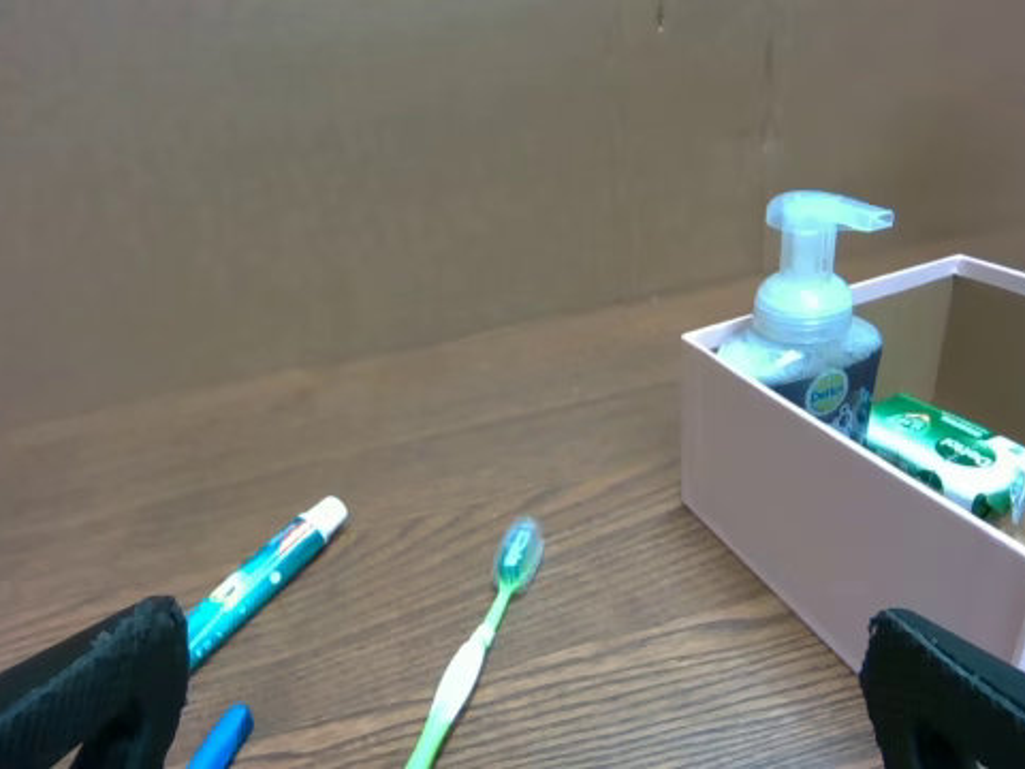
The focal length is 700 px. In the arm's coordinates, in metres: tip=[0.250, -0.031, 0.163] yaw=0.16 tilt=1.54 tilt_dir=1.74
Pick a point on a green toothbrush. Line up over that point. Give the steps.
Green toothbrush: pixel (519, 552)
Spot straight below the gripper: below the image
Gap right in the image ≈ -0.021 m
Gap up in the image ≈ 0.195 m
Image right, in the arm's axes = (cos(yaw), sin(yaw)) = (cos(0.16), sin(0.16)) = (0.987, 0.159)
Image up, in the arm's axes = (-sin(yaw), cos(yaw)) = (-0.159, 0.987)
Move = gap right × image right + gap up × image up = -0.021 × (0.987, 0.159) + 0.195 × (-0.159, 0.987) = (-0.052, 0.189) m
Goal = tip + move = (0.250, -0.031) + (-0.052, 0.189) = (0.198, 0.158) m
Length of the move = √((-0.052)² + 0.189²) = 0.196 m
Lined up before moving (within 0.02 m)? 0.196 ≥ 0.02, so no
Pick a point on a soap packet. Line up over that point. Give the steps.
Soap packet: pixel (970, 462)
Spot straight below the gripper: below the image
Gap right in the image ≈ 0.204 m
Gap up in the image ≈ 0.215 m
Image right, in the arm's axes = (cos(yaw), sin(yaw)) = (cos(0.16), sin(0.16)) = (0.987, 0.159)
Image up, in the arm's axes = (-sin(yaw), cos(yaw)) = (-0.159, 0.987)
Move = gap right × image right + gap up × image up = 0.204 × (0.987, 0.159) + 0.215 × (-0.159, 0.987) = (0.167, 0.245) m
Goal = tip + move = (0.250, -0.031) + (0.167, 0.245) = (0.417, 0.214) m
Length of the move = √(0.167² + 0.245²) = 0.297 m
Lined up before moving (within 0.02 m)? 0.297 ≥ 0.02, so no
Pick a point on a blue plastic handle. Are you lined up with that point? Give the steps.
Blue plastic handle: pixel (231, 733)
Spot straight below the gripper: below the image
Gap right in the image ≈ -0.136 m
Gap up in the image ≈ 0.108 m
Image right, in the arm's axes = (cos(yaw), sin(yaw)) = (cos(0.16), sin(0.16)) = (0.987, 0.159)
Image up, in the arm's axes = (-sin(yaw), cos(yaw)) = (-0.159, 0.987)
Move = gap right × image right + gap up × image up = -0.136 × (0.987, 0.159) + 0.108 × (-0.159, 0.987) = (-0.151, 0.085) m
Goal = tip + move = (0.250, -0.031) + (-0.151, 0.085) = (0.099, 0.054) m
Length of the move = √((-0.151)² + 0.085²) = 0.173 m
Lined up (within 0.02 m)? 0.173 ≥ 0.02, so no
